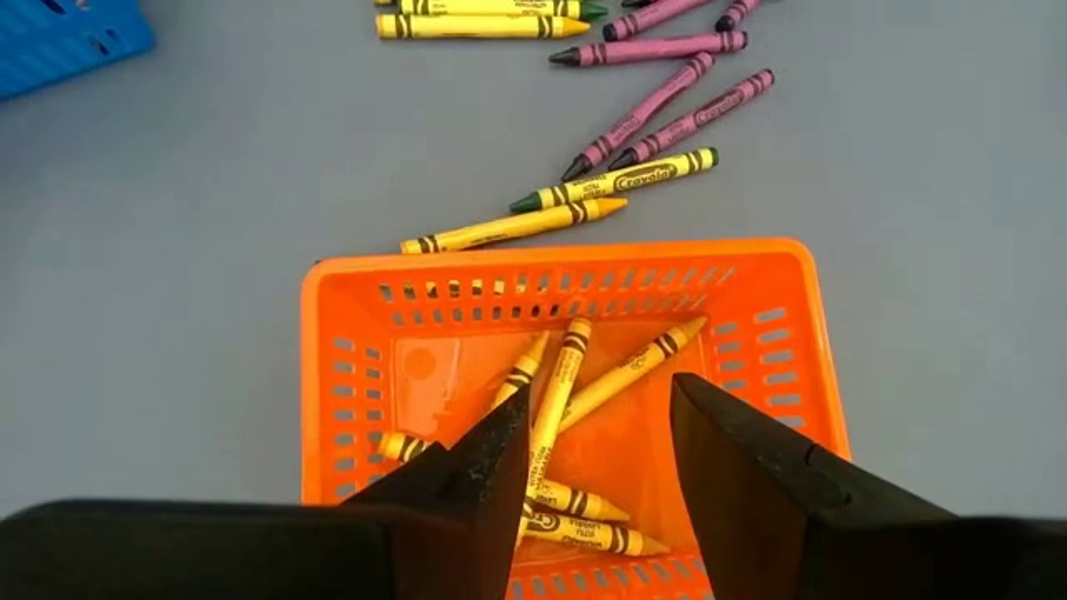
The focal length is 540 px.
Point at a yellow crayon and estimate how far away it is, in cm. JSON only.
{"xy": [594, 394], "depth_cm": 19.8}
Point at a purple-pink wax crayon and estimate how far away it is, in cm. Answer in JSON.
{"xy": [697, 65], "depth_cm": 23.7}
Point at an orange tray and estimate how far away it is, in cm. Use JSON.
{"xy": [420, 324], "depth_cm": 19.5}
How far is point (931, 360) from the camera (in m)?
0.23
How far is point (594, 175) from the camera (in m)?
0.23
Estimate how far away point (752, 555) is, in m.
0.07
